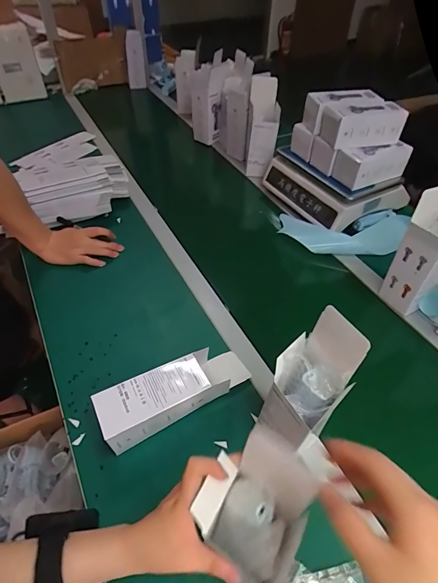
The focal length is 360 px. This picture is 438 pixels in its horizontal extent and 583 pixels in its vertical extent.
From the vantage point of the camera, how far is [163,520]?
0.335 m

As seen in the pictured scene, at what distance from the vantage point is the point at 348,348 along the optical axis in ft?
1.331

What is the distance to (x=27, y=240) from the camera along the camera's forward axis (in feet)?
2.457

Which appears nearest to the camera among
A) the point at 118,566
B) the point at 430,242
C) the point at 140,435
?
the point at 118,566

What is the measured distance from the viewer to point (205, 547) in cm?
32.4

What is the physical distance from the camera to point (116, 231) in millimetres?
888

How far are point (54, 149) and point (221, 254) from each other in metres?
0.678

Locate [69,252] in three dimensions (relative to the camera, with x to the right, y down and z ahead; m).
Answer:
(-0.327, -0.086, 0.782)

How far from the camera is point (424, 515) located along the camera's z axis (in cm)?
20.9

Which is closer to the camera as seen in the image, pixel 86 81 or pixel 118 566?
pixel 118 566

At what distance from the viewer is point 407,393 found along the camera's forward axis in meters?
0.816

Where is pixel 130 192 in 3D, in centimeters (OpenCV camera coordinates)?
(-24.1, -26.8, 96.7)

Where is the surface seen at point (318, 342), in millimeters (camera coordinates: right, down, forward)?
(123, 64, 444)

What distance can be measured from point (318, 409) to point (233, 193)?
3.067 feet

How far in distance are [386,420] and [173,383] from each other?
610 mm

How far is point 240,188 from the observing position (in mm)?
1180

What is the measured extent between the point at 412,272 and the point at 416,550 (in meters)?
0.555

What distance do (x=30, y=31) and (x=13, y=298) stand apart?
3.516ft

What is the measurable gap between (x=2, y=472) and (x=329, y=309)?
952 millimetres

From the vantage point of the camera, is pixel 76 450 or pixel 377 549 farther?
pixel 76 450

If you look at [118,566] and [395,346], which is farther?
[395,346]

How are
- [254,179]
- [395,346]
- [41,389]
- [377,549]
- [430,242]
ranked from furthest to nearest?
[41,389] > [254,179] > [395,346] > [430,242] > [377,549]

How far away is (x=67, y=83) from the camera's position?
1381 millimetres
